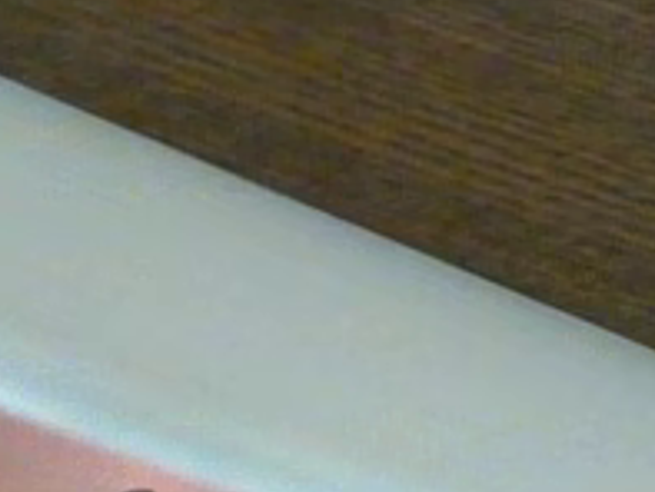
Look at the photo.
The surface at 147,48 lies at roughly 12 cm from the camera.
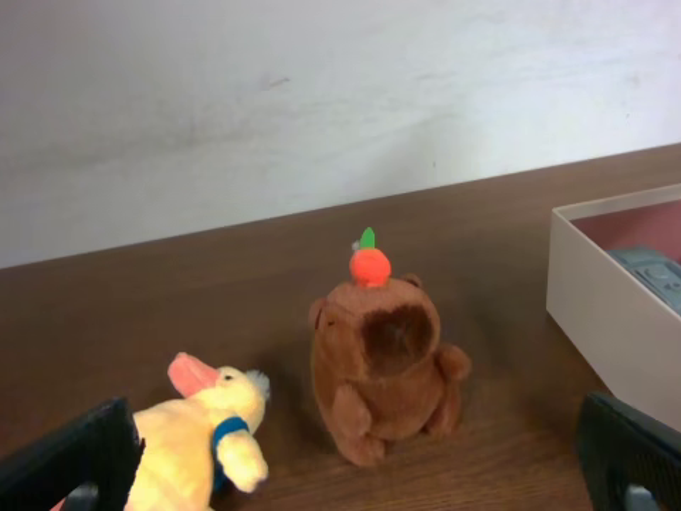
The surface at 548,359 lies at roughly 32 cm from the camera.
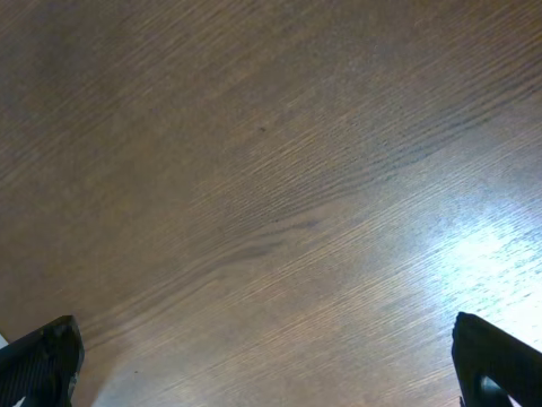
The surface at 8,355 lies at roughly 7 cm from the camera.
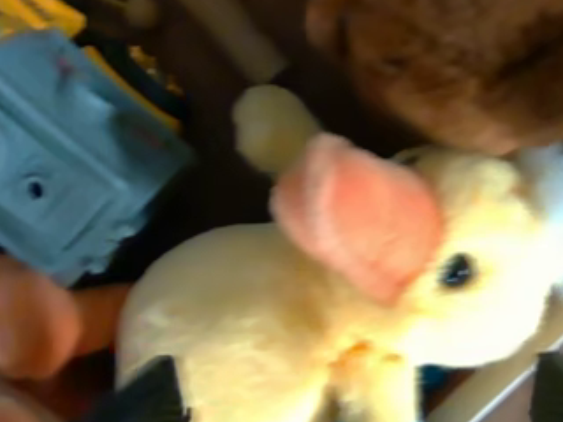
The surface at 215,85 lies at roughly 20 cm from the camera.
